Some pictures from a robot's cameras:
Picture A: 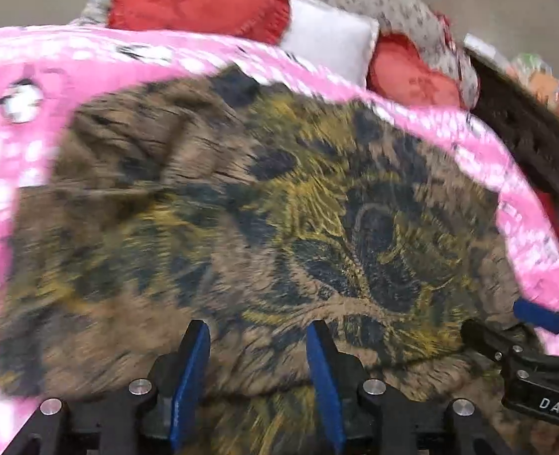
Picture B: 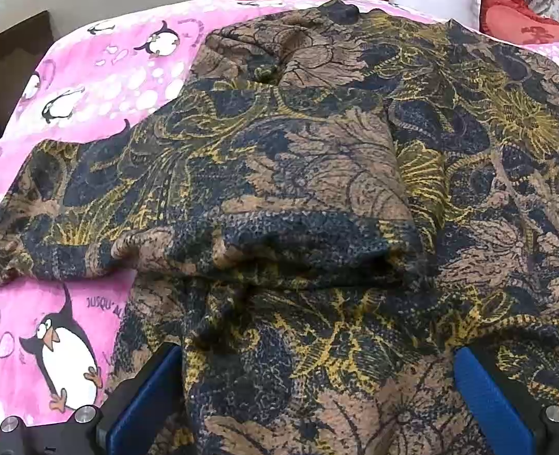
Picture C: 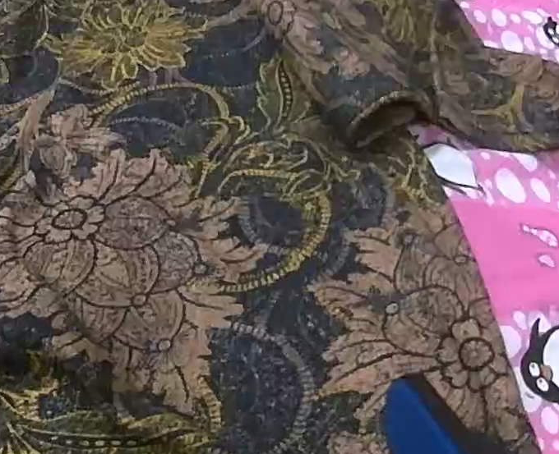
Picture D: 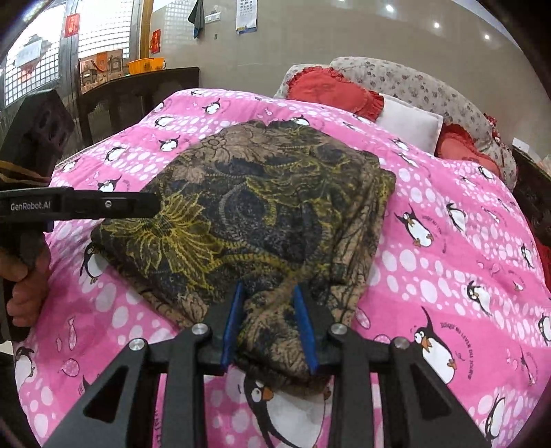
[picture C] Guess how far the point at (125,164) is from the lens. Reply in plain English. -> I'd say 248 millimetres.
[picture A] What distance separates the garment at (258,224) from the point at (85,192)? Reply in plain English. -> Roughly 101 millimetres.
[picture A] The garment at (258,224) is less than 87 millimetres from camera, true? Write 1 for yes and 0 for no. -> 0
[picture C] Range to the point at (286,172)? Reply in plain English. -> Close to 260 millimetres.
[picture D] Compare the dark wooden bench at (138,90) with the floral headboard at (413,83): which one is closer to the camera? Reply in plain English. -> Closer: the floral headboard
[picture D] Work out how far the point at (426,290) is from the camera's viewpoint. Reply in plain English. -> Depth: 137 millimetres.
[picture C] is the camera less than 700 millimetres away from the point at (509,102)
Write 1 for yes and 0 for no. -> 1
